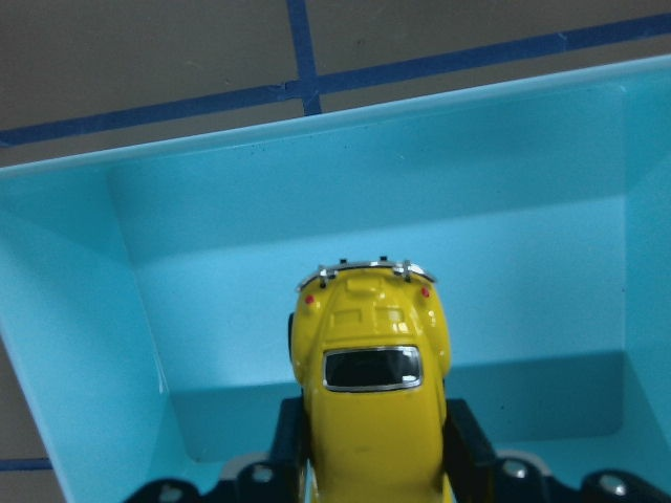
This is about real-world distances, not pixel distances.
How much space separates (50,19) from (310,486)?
0.948ft

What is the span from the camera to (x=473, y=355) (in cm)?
30.7

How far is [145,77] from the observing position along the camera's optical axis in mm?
281

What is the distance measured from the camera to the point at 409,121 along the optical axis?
26.7cm

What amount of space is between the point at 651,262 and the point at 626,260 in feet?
0.070

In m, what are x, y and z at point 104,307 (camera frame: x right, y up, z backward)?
(-0.136, -0.033, -0.285)

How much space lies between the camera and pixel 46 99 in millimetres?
291

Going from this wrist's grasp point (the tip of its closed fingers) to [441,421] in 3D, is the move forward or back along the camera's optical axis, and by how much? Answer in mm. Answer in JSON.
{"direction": "back", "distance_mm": 21}

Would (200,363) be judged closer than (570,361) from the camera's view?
No

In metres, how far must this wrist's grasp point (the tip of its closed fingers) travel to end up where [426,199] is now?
0.153

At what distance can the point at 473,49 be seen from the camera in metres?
0.257

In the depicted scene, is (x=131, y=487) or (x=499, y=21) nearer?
(x=499, y=21)

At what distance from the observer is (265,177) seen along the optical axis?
0.937ft

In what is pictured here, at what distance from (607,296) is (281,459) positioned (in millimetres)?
241

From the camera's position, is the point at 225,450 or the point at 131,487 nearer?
the point at 131,487

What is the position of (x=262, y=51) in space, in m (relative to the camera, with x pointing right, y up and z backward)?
(-0.042, 0.111, -0.270)

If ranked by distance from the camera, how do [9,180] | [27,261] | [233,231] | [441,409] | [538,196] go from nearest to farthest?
[441,409] < [9,180] < [27,261] < [538,196] < [233,231]

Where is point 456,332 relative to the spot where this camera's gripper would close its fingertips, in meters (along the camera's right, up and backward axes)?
(0.062, 0.007, -0.143)

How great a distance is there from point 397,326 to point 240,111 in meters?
0.191

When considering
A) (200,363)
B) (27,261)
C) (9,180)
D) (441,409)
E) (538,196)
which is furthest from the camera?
(200,363)

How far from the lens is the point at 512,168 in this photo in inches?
10.66

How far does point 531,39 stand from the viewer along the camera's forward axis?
25.3 cm

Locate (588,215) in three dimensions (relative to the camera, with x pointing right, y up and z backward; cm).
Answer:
(14.1, 2.0, -27.5)

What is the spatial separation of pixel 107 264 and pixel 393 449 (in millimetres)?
225

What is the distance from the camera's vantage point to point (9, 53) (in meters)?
0.286

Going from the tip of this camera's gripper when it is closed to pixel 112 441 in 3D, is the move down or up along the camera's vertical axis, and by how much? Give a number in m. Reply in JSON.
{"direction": "down", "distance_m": 0.051}

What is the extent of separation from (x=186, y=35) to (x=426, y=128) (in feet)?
0.471
